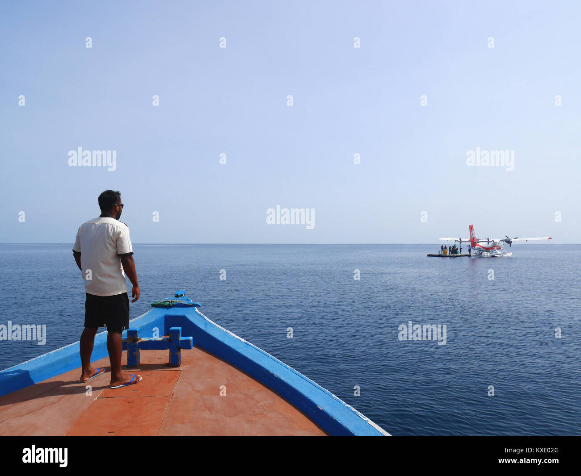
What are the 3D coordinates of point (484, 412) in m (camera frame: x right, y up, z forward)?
(6.25, -5.62, 11.53)

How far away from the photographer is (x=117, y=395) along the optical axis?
14.6ft

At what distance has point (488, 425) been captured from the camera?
10.7 meters

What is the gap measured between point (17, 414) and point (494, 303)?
120ft

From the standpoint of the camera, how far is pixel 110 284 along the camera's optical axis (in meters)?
4.43

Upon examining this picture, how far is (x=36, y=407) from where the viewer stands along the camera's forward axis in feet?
13.5

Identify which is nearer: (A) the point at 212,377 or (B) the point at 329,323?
(A) the point at 212,377

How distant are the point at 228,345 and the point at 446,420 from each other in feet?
27.8

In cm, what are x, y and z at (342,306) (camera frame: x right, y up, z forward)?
(450, -589, 3094)

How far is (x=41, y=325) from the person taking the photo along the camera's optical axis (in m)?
23.8

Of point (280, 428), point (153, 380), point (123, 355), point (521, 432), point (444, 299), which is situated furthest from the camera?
point (444, 299)

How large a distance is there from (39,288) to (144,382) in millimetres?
47720

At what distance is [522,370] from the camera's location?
1538 cm

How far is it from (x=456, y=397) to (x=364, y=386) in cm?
315

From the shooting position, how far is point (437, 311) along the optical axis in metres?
29.3

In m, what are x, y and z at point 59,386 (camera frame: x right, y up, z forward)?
(-3.05, -1.97, 4.73)

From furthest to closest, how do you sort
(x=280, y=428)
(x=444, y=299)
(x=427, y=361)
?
(x=444, y=299) → (x=427, y=361) → (x=280, y=428)

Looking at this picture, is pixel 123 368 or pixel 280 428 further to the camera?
pixel 123 368

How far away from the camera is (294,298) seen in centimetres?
3531

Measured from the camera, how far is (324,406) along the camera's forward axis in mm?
3930

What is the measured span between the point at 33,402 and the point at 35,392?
36cm

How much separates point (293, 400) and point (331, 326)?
773 inches

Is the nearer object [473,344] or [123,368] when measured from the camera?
[123,368]
